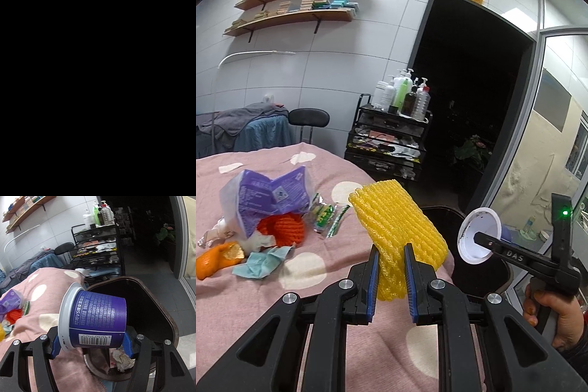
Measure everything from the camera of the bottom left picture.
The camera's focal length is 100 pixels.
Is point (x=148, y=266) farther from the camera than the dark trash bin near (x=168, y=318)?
yes

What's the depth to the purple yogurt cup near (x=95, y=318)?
88 mm

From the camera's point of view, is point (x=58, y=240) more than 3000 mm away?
no

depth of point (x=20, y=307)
263 mm

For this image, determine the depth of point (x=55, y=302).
241 mm

